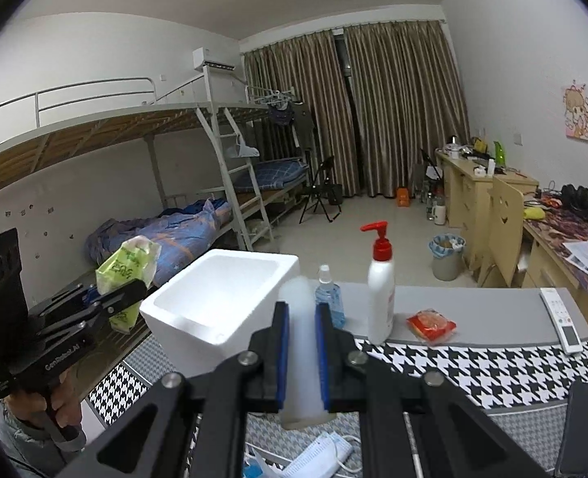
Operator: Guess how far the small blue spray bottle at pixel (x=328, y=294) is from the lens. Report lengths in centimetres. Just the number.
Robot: 39
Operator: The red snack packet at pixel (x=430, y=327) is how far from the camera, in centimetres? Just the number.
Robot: 34
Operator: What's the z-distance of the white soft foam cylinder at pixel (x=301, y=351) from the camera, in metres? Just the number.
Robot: 0.10
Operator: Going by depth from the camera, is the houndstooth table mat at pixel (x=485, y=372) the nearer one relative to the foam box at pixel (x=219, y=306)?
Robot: Yes.
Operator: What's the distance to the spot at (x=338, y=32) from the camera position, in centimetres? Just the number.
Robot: 279
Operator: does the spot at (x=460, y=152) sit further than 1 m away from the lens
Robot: Yes.
